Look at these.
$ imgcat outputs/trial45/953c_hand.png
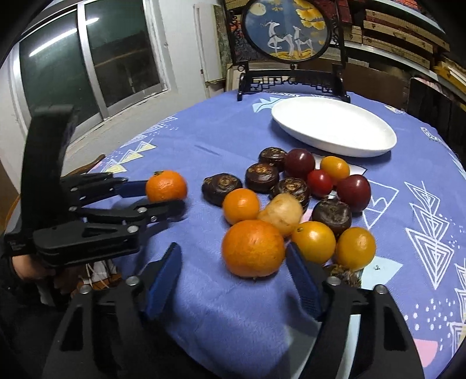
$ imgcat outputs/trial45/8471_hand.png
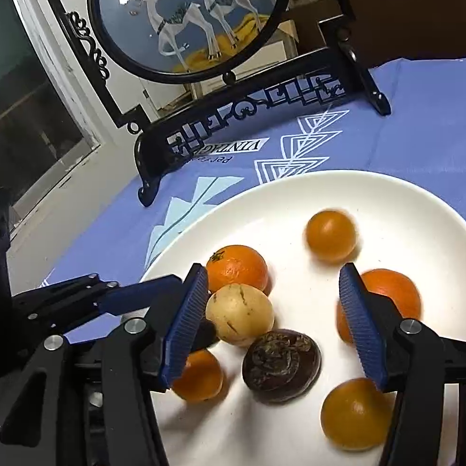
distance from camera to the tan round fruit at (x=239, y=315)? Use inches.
The distance between the lens and the tan round fruit at (x=239, y=315) is 6.2 inches.
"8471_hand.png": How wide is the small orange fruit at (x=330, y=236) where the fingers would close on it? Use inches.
The width of the small orange fruit at (x=330, y=236) is 1.3 inches.
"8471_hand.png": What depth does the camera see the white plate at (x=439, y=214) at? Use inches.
In camera coordinates, the white plate at (x=439, y=214) has a depth of 6.5 inches.
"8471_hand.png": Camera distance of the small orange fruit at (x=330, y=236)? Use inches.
The camera sees the small orange fruit at (x=330, y=236) at a depth of 7.2 inches.
